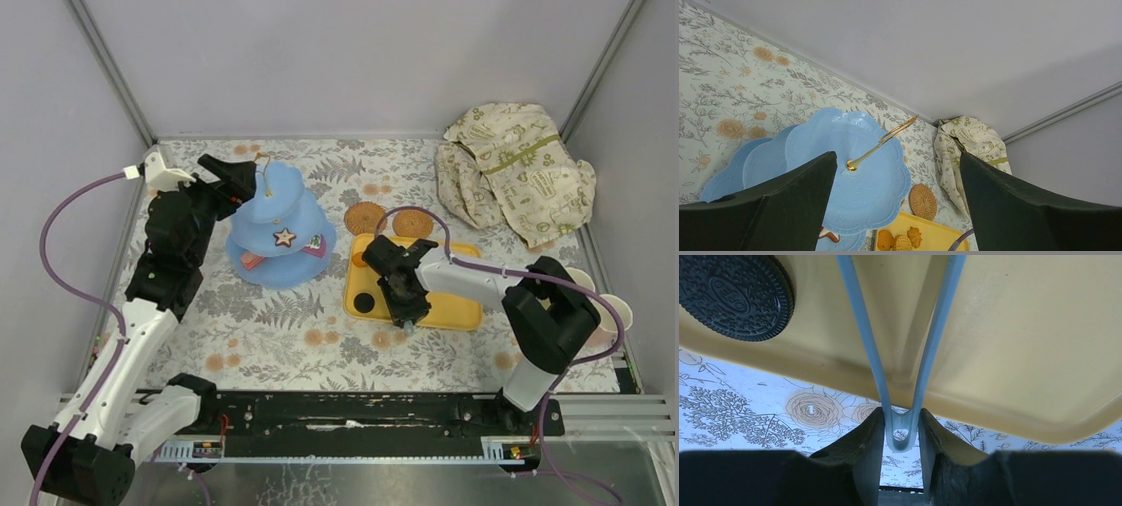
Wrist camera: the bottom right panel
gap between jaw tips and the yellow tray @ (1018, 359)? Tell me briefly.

Around 8.2 cm, I'd say.

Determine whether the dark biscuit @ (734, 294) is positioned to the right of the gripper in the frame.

nope

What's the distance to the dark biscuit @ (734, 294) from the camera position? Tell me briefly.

Around 9.3 cm.

